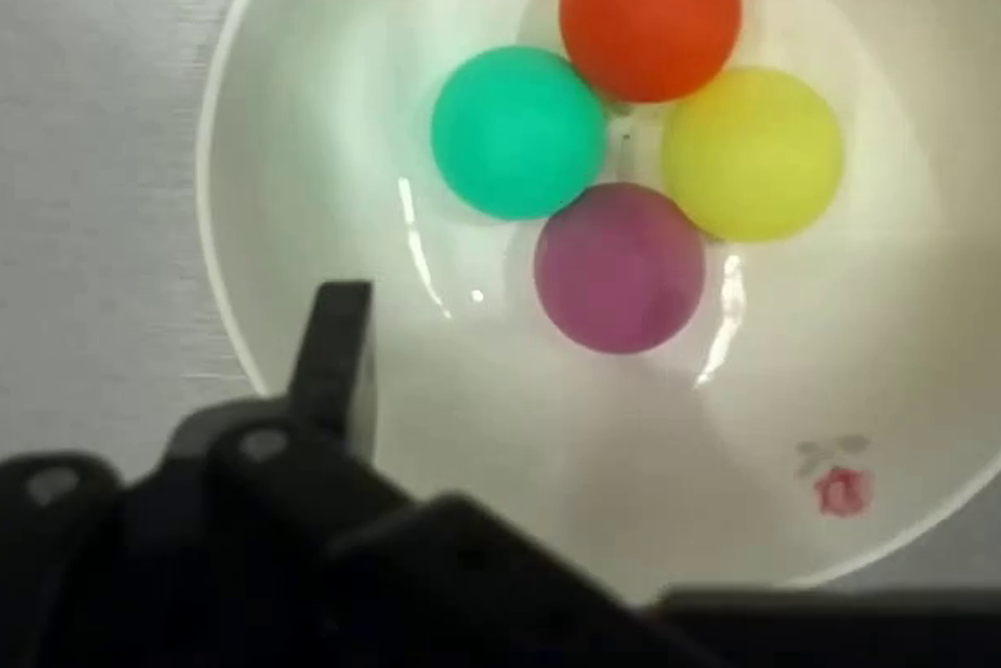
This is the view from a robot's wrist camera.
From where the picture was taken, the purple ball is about 26.9 centimetres away.
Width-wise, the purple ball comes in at 3.9 centimetres.
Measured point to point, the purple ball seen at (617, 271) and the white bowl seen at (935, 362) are 6.8 centimetres apart.
